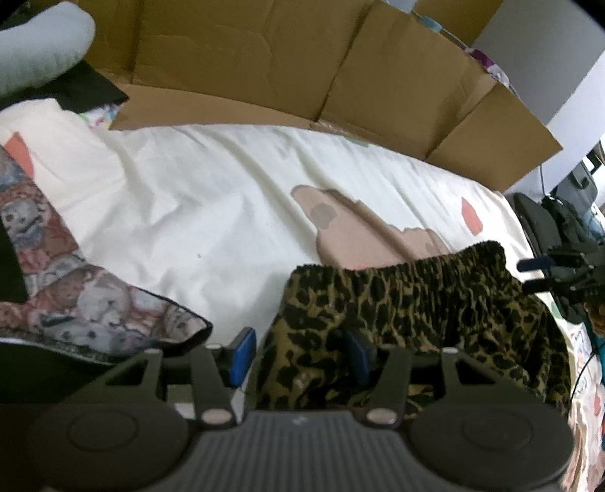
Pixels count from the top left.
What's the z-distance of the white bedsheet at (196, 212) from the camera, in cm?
Approximately 19.7 cm.
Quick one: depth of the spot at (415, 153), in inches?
Approximately 17.3 in.
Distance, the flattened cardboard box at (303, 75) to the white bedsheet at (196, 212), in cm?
Approximately 26.7 cm.
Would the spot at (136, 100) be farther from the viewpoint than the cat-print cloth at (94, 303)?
Yes.
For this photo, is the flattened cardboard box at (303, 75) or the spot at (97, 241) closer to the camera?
The spot at (97, 241).
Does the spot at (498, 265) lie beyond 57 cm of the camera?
No.
